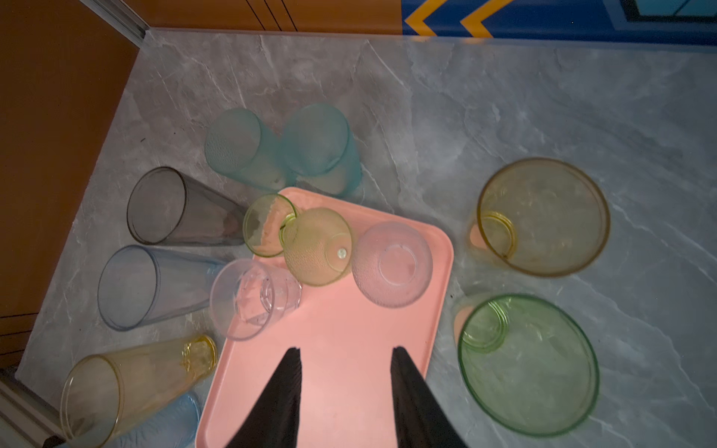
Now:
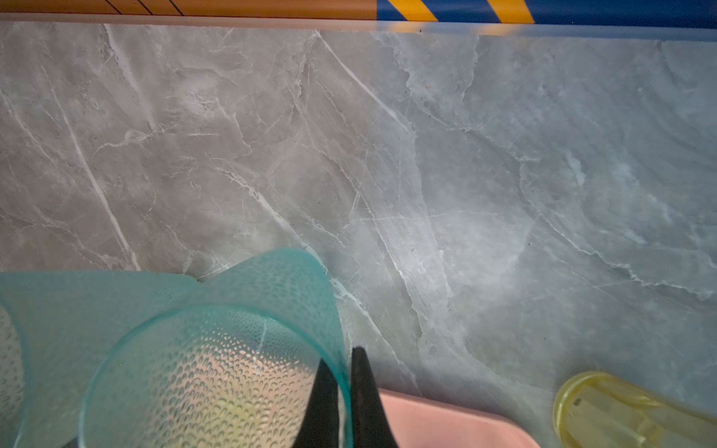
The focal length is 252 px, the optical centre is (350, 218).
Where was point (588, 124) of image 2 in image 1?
[507, 91]
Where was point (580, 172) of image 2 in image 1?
[498, 115]
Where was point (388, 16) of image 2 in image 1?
[408, 33]
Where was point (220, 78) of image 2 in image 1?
[315, 63]
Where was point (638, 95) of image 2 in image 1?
[538, 76]
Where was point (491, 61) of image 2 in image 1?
[458, 56]
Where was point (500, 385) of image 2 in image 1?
[438, 218]
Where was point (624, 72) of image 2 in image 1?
[532, 64]
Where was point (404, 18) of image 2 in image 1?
[417, 33]
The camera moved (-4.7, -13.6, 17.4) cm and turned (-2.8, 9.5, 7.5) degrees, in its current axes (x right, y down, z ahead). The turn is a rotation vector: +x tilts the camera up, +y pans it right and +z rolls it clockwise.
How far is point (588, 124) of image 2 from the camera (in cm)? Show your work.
In image 1: (507, 91)
Lens distortion: small, but non-square pixels can throw off triangulation
Depth ≈ 18.6 cm
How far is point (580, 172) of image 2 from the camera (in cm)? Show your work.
In image 1: (498, 115)
Lens distortion: small
With the camera's turn undone = (498, 115) rotated by (2.8, -9.5, -7.5) degrees = (435, 94)
Shift in x = 435 - 580 = -145 px
Pixels from centre = 435 - 350 = 85 px
Depth = (focal length · move right - pixels from centre · move ahead) / shift = (252 · (-4.7) - 85 · 17.4) / (-145) = (-1184.4 - 1479) / (-145) = -2663.4 / (-145) = 18.4 cm
